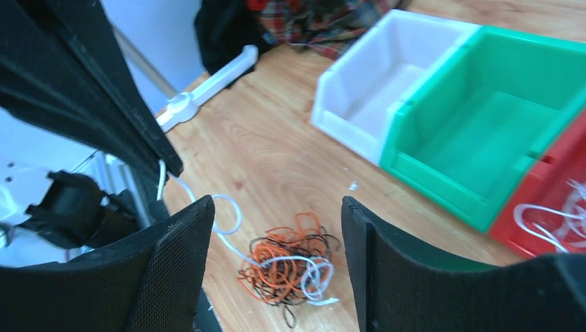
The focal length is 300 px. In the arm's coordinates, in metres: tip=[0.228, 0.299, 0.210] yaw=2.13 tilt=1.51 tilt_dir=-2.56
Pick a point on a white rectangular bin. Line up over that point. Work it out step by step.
White rectangular bin: pixel (371, 81)
Going straight down, the gripper lands at: (360, 294)
Gap right in the picture ≈ 0.060 m
Gap up in the picture ≈ 0.279 m
Picture right, in the arm's axes = (cos(yaw), sin(yaw)) = (cos(2.13), sin(2.13)) = (-0.531, 0.848)
Picture up, in the arm's axes = (-sin(yaw), cos(yaw)) = (-0.848, -0.531)
Move = gap right × picture right + gap up × picture up = 0.060 × (-0.531, 0.848) + 0.279 × (-0.848, -0.531) = (-0.268, -0.097) m
Target = tip + move = (0.228, 0.299) + (-0.268, -0.097) = (-0.040, 0.202) m
Length of the move = √((-0.268)² + (-0.097)²) = 0.285 m
Lined up to begin with (within 0.02 m)? 0.285 ≥ 0.02, so no
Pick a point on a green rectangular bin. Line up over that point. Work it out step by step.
Green rectangular bin: pixel (479, 122)
Going straight down, the gripper lands at: (360, 294)
Gap right in the picture ≈ 0.164 m
Gap up in the picture ≈ 0.170 m
Picture right, in the arm's axes = (cos(yaw), sin(yaw)) = (cos(2.13), sin(2.13)) = (-0.531, 0.848)
Picture up, in the arm's axes = (-sin(yaw), cos(yaw)) = (-0.848, -0.531)
Move = gap right × picture right + gap up × picture up = 0.164 × (-0.531, 0.848) + 0.170 × (-0.848, -0.531) = (-0.231, 0.049) m
Target = tip + move = (0.228, 0.299) + (-0.231, 0.049) = (-0.003, 0.348) m
Length of the move = √((-0.231)² + 0.049²) = 0.236 m
Lined up to begin with (within 0.02 m)? 0.236 ≥ 0.02, so no
